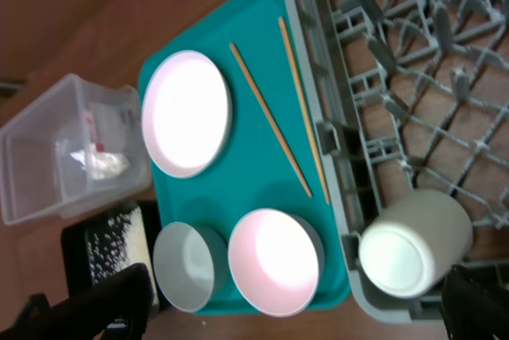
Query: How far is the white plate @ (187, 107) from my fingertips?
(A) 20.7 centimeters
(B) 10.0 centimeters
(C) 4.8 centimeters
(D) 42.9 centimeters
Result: (D) 42.9 centimeters
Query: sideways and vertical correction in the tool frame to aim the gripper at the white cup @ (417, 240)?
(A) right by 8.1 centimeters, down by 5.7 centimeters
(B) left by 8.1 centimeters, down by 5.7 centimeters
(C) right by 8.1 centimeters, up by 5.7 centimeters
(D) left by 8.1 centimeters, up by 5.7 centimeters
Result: (A) right by 8.1 centimeters, down by 5.7 centimeters
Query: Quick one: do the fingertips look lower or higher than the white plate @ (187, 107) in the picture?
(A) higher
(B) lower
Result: (B) lower
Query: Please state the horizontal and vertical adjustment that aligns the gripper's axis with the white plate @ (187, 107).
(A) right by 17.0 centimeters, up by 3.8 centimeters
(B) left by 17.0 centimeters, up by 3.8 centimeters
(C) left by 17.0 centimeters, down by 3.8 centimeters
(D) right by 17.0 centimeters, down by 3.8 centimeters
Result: (C) left by 17.0 centimeters, down by 3.8 centimeters
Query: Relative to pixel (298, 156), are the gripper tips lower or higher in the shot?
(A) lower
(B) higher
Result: (A) lower
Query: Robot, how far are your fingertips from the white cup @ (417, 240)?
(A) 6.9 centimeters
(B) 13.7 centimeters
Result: (B) 13.7 centimeters
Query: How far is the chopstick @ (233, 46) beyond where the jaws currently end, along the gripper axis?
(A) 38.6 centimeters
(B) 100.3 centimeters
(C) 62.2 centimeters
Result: (A) 38.6 centimeters
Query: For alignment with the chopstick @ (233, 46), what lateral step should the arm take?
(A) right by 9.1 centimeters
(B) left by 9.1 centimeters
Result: (B) left by 9.1 centimeters
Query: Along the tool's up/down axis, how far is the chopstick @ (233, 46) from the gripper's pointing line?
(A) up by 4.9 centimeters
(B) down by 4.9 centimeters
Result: (A) up by 4.9 centimeters
